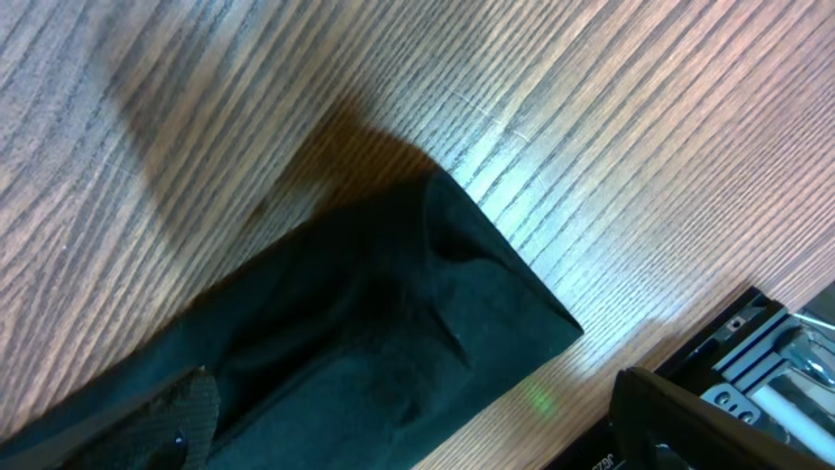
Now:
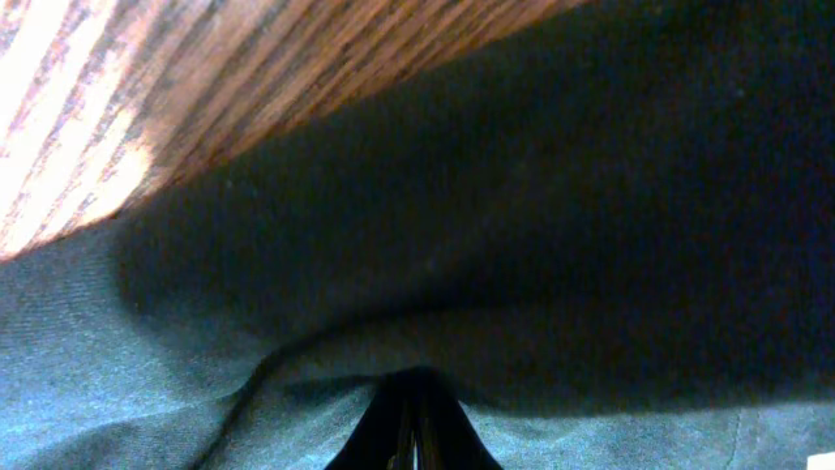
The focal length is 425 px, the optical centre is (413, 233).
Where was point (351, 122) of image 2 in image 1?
[223, 293]
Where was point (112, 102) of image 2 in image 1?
[129, 311]
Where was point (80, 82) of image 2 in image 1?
[116, 308]
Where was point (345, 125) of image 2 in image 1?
[221, 294]
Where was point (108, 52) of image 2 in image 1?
[127, 295]
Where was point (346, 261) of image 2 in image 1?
[239, 347]
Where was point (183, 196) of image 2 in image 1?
[161, 338]
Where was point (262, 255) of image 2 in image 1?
[201, 354]
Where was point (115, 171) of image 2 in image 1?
[131, 336]
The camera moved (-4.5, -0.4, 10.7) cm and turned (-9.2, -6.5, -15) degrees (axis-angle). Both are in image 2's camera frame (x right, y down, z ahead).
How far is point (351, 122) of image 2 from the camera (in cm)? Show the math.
Same point in image 1: (223, 293)
Lens distortion: small
With the camera's turn undone = (223, 293) rotated by (9.2, 6.5, 15) degrees = (278, 181)
Disparity in x = 278 - 351 = -73 px
Pixels from centre = 278 - 413 = -135 px
Depth = (focal length * move right - pixels from centre * move ahead) / disparity = (425 * (-4.5) - (-135) * 10.7) / (-73) = (-1912.5 - (-1444.5)) / (-73) = -468 / (-73) = 6.4 cm
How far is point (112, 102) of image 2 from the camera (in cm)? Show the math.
Same point in image 1: (129, 311)
Lens distortion: small
With the camera's turn undone = (129, 311) rotated by (9.2, 6.5, 15) degrees = (193, 175)
Disparity in x = 193 - 112 = 81 px
Pixels from centre = 193 - 413 = -220 px
Depth = (focal length * move right - pixels from centre * move ahead) / disparity = (425 * (-4.5) - (-220) * 10.7) / 81 = (-1912.5 - (-2354)) / 81 = 441.5 / 81 = 5.5 cm
